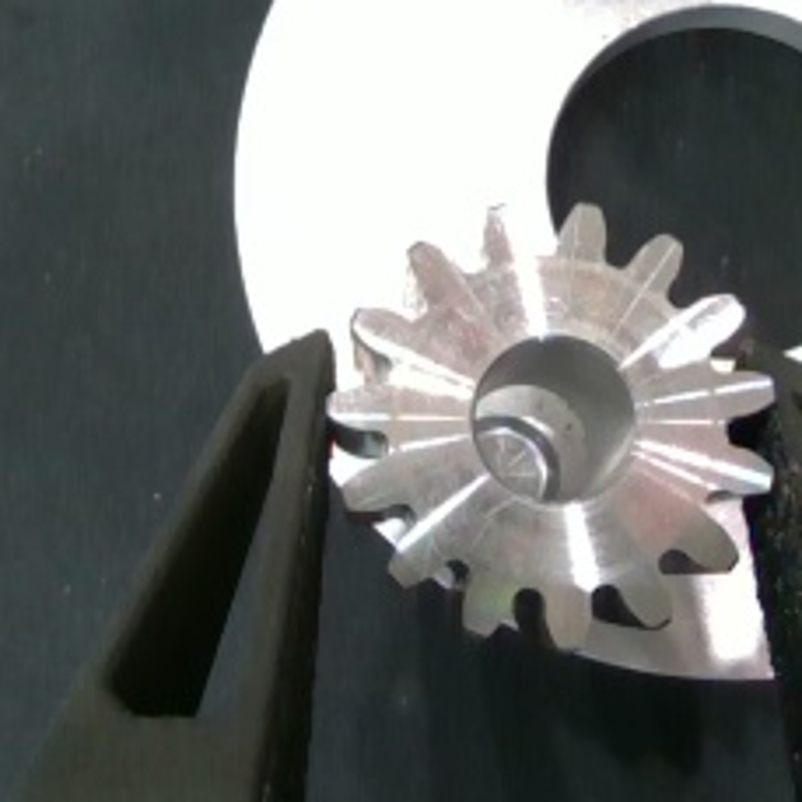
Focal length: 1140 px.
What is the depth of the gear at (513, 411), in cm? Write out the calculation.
Physical size ≈ 3.7 cm
Edges: (358, 349), (726, 496)
Size in pixels = √((726 − 358)² + (496 − 349)²) = 396 px
Depth = focal length × physical size / size in pixels = 1140 × 3.7 / 396 = 10.7 cm
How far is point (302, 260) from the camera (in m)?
0.158
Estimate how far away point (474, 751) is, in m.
0.159
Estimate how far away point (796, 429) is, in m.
0.105
